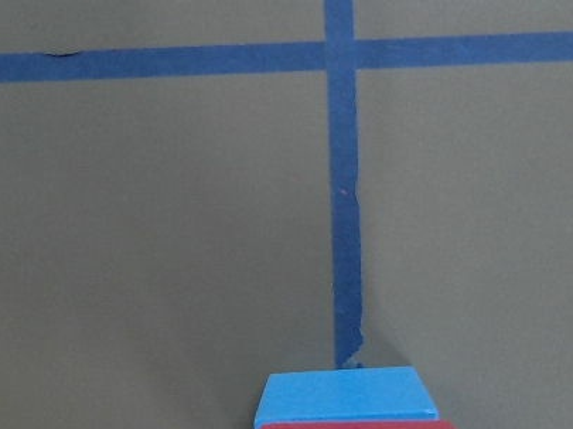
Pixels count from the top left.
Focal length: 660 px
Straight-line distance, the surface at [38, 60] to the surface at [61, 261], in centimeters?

7.0 cm

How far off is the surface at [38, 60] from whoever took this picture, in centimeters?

23.2 cm

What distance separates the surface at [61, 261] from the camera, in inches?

9.2 in

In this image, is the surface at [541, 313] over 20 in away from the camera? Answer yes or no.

no

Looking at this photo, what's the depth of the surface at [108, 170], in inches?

9.1 in

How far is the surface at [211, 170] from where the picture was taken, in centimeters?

22.9 cm

